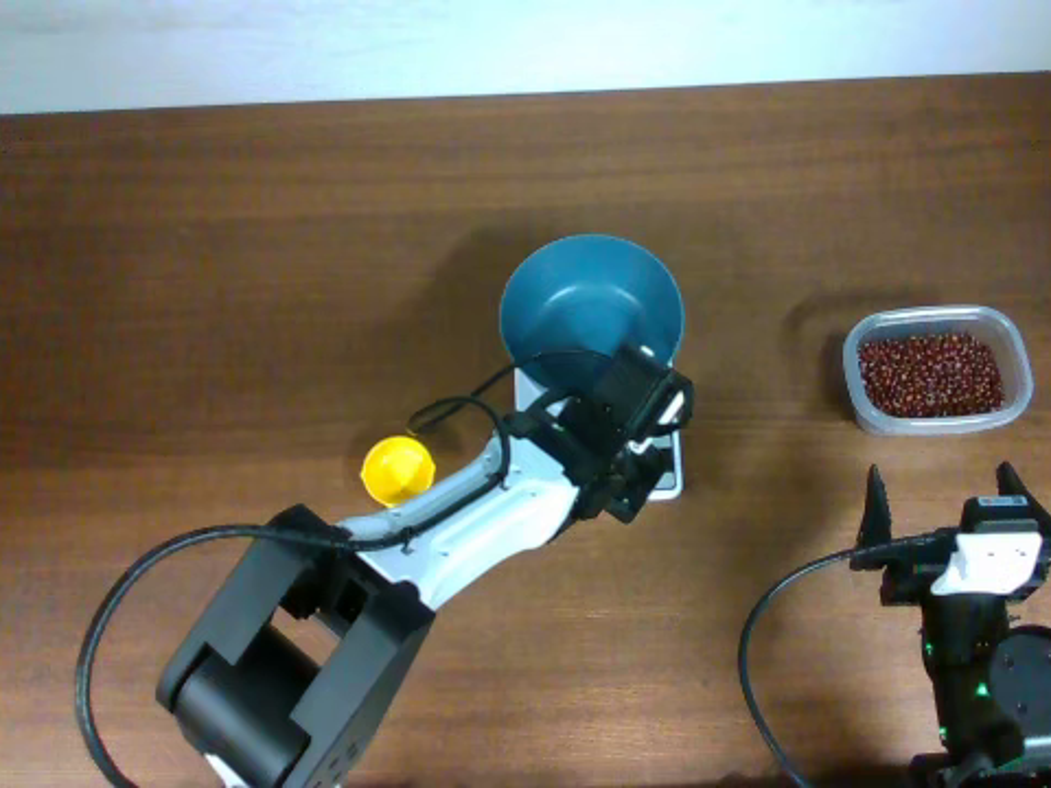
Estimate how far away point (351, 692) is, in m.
0.454
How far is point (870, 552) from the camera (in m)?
0.711
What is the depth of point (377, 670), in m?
0.452
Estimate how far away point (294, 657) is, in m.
0.492
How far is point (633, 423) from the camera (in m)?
0.715
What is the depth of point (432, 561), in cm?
50.3
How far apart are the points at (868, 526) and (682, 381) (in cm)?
17.0
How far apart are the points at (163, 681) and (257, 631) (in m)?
0.056
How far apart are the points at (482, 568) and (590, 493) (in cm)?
10.9
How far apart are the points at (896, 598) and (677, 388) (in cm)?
22.6
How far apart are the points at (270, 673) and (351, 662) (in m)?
0.050
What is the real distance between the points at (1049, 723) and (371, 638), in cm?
40.1
